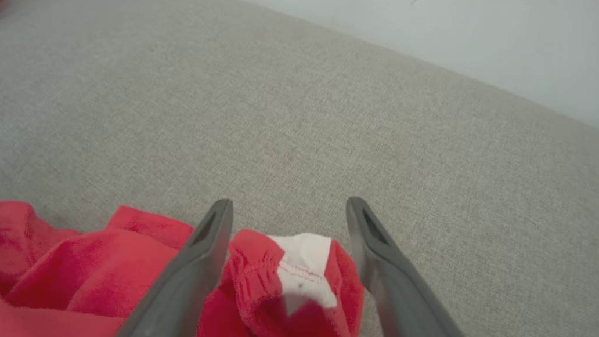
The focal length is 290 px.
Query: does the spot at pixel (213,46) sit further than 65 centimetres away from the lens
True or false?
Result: false
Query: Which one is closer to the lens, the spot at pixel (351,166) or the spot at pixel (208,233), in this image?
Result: The spot at pixel (208,233) is closer.
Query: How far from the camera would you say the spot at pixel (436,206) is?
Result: Maybe 19.8 centimetres.
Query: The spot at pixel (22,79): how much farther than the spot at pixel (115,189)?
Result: I'd say 7.1 centimetres.
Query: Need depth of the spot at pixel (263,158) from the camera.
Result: Its depth is about 21.8 centimetres.
